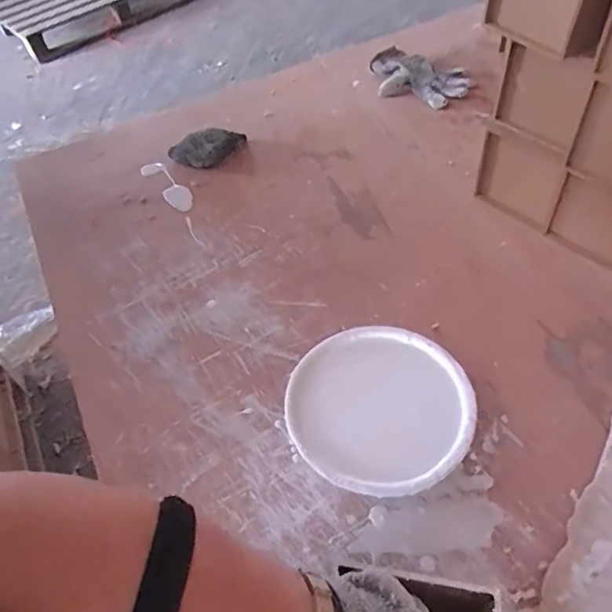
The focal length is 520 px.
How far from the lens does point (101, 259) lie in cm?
72.3

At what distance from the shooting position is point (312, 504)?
488mm

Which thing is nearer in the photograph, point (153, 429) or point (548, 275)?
point (153, 429)

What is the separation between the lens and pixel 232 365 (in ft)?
1.95

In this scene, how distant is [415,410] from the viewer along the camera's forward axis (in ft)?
1.60

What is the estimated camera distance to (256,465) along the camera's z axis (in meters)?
0.52

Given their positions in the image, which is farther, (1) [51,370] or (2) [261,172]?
(1) [51,370]

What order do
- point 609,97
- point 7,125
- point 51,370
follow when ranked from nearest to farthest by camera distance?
point 609,97, point 51,370, point 7,125

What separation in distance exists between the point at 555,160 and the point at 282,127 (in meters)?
0.45

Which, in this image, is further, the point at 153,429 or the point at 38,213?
the point at 38,213

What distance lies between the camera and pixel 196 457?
526 mm

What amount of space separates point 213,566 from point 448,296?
45.1 centimetres

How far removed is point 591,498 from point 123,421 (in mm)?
461

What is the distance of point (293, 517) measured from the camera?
0.48 m

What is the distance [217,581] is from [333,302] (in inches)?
15.94

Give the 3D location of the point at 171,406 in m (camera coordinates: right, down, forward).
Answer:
(-0.146, 0.110, 0.566)

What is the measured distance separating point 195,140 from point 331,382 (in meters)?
0.49

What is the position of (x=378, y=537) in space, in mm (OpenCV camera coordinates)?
(65, 207, 465)

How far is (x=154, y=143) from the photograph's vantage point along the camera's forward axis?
83.8 cm

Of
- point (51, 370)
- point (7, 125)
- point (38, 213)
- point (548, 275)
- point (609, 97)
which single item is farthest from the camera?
point (7, 125)

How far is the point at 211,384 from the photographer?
22.87 inches

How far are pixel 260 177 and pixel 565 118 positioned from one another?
42.1 cm

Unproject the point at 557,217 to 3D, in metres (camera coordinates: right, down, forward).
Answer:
(0.323, -0.113, 0.668)
